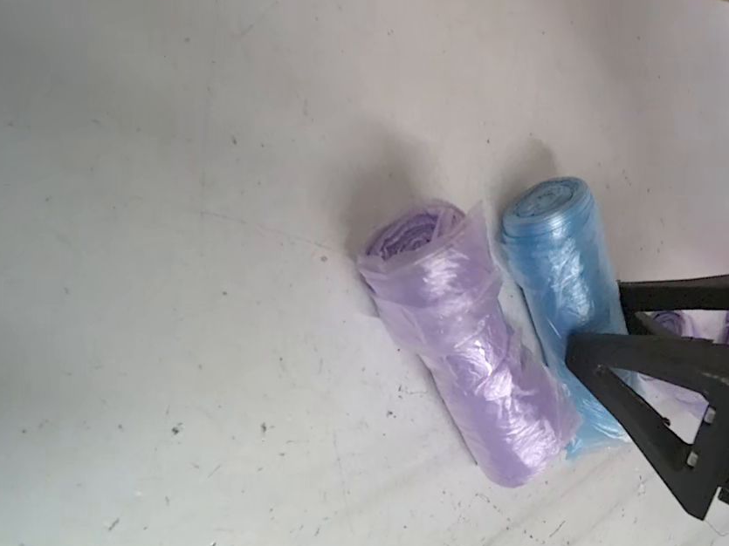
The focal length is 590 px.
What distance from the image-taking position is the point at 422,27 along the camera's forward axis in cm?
20.2

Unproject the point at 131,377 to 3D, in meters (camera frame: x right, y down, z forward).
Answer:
(-0.055, 0.025, 0.155)

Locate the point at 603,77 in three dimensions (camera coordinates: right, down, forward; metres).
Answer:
(0.111, -0.084, 0.267)

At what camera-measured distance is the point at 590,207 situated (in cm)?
21.9

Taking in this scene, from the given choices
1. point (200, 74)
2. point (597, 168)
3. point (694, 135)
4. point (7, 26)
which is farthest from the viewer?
point (694, 135)

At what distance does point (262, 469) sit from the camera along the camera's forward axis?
0.579ft

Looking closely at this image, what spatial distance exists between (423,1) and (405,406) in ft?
0.415

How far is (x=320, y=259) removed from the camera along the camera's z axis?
0.184 metres

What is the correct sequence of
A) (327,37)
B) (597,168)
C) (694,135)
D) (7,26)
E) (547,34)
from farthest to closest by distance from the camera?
(694,135), (597,168), (547,34), (327,37), (7,26)

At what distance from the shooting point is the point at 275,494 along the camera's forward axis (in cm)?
17.9

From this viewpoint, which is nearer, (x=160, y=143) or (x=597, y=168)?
(x=160, y=143)

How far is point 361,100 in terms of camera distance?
190mm

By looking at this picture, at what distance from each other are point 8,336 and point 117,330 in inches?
0.81

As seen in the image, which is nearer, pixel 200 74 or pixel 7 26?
pixel 7 26

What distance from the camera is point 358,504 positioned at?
198 mm

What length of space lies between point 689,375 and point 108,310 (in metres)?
0.174

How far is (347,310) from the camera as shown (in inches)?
7.52

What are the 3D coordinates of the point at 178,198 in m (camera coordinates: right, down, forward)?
(-0.044, -0.016, 0.160)

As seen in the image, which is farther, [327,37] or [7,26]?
[327,37]

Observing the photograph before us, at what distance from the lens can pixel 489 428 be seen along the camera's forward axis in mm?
200

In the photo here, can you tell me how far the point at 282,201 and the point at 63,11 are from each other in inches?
2.34

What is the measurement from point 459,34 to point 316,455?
14.2 centimetres

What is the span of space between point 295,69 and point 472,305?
7.9 cm
